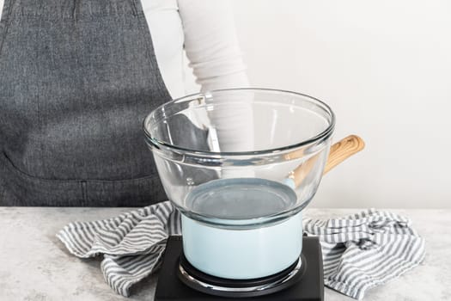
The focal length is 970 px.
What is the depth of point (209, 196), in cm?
129.9
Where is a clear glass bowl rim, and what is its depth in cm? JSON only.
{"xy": [242, 153], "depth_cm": 120.6}
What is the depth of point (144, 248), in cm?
143.6
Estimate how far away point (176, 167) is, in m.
1.269
